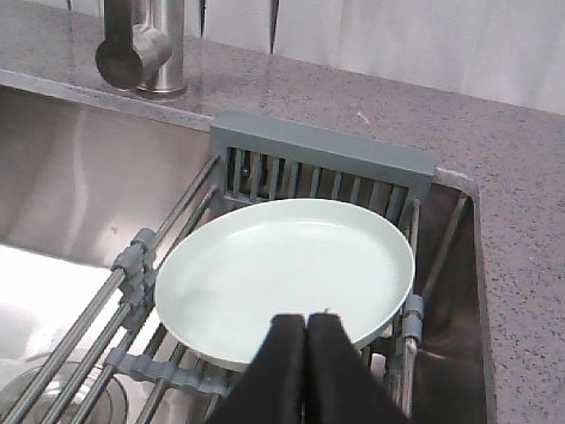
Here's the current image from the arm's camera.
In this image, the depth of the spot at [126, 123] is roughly 21.1 in.
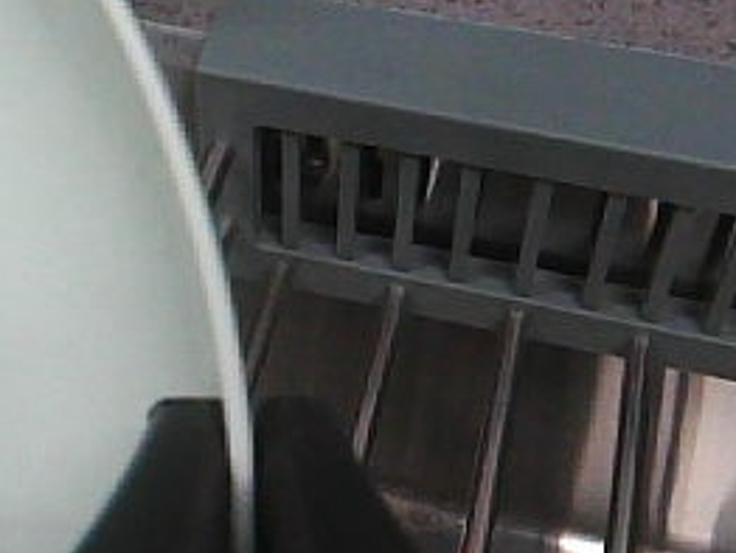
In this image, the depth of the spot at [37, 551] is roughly 5.4 in.
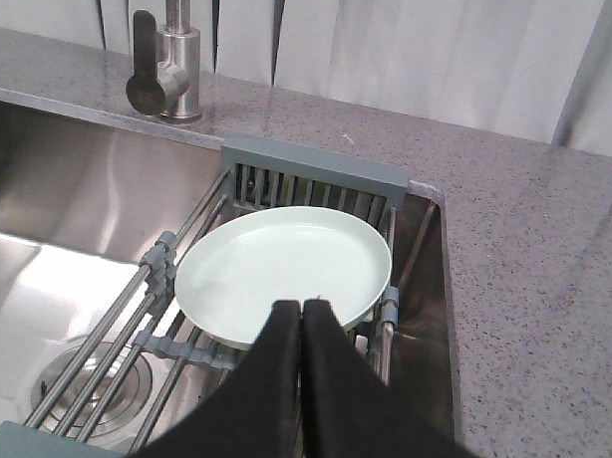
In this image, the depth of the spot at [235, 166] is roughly 20.2 in.
